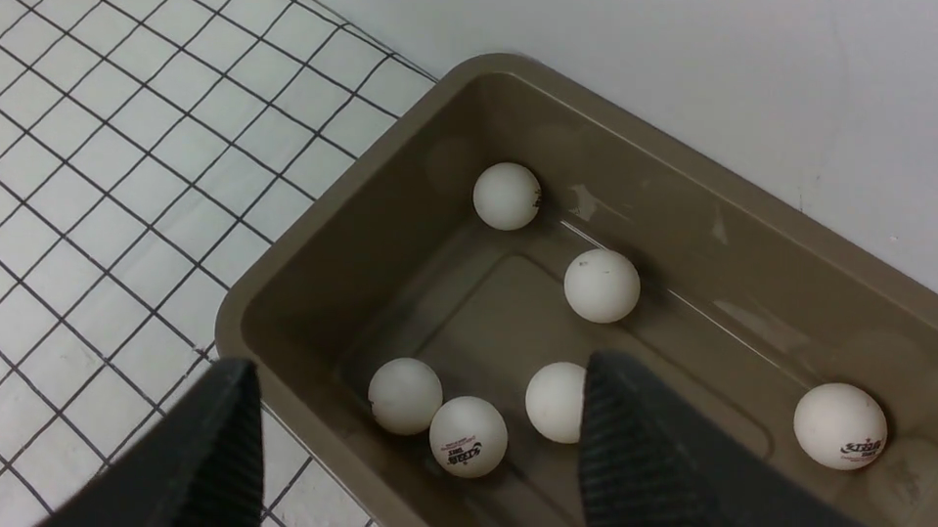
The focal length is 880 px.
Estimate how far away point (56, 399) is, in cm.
53.8
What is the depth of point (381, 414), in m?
0.46
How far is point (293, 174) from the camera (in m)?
0.59
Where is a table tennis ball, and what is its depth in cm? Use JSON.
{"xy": [468, 425], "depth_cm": 44.5}
